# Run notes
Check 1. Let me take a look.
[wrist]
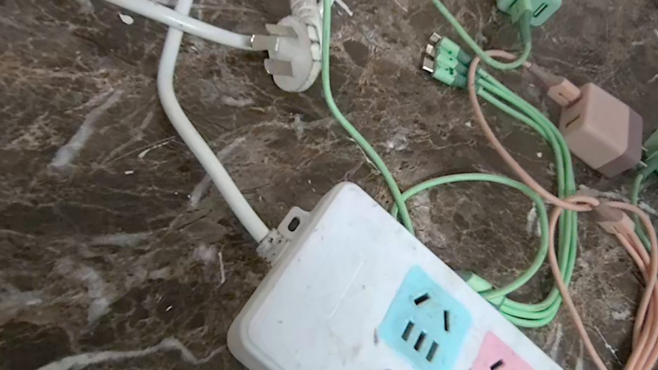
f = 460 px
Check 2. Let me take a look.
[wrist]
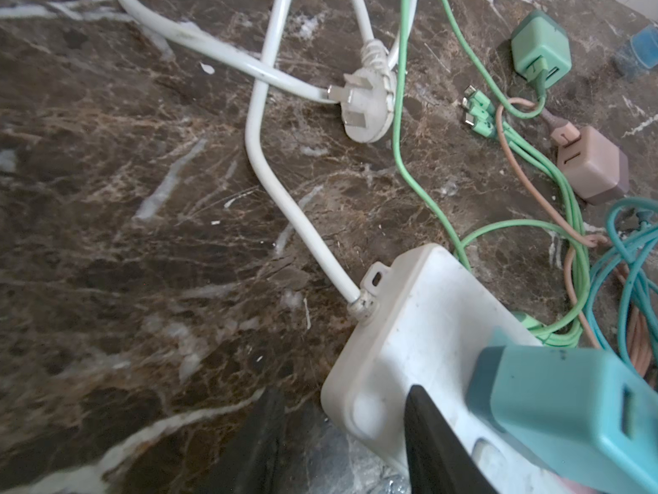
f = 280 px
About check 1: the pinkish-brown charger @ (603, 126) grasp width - 44 millimeters
